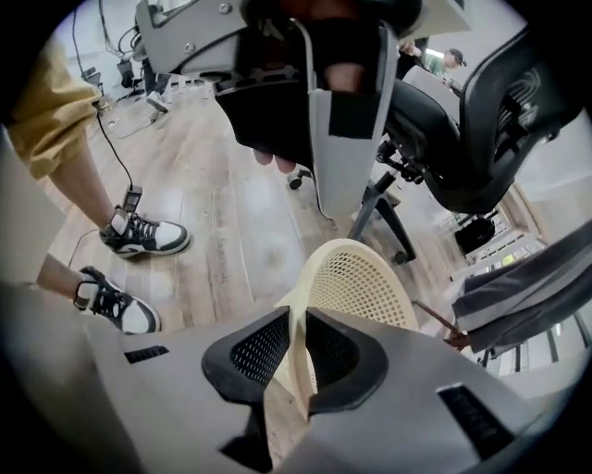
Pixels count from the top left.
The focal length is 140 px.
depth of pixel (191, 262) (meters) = 0.343
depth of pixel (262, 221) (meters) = 0.486
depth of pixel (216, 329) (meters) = 0.065
